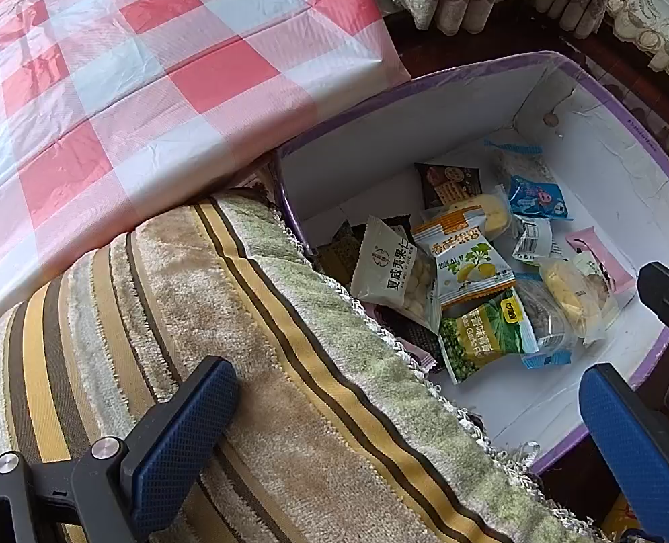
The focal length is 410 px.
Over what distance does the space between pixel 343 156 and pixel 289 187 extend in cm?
4.8

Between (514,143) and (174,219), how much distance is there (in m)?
0.37

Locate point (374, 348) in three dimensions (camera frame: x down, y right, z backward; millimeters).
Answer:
(27, 13, -143)

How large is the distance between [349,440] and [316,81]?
0.20 metres

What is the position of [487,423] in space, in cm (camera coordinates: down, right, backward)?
(12.1, 11.5, -29.2)

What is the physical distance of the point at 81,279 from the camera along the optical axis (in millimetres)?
137

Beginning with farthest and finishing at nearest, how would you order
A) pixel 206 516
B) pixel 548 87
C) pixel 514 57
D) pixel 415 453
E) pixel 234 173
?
1. pixel 548 87
2. pixel 514 57
3. pixel 234 173
4. pixel 415 453
5. pixel 206 516

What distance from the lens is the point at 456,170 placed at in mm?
367

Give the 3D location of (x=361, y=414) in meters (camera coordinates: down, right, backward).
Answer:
(0.042, 0.007, -0.116)

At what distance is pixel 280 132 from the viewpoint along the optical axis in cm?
21.5

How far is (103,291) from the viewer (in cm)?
13.2

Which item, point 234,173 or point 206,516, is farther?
point 234,173

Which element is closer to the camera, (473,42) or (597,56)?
(473,42)

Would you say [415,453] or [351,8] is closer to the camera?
[415,453]

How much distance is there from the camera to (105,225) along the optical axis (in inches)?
6.99

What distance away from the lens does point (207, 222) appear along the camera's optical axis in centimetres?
17.8

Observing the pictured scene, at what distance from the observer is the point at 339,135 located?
274 millimetres

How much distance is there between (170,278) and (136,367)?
36 millimetres

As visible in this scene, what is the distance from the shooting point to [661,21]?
97.6 centimetres

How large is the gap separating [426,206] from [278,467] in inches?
11.59

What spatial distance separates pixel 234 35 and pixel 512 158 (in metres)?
0.28

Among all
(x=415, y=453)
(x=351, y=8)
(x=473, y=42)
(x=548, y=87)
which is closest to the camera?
(x=415, y=453)

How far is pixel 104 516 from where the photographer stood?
0.183ft
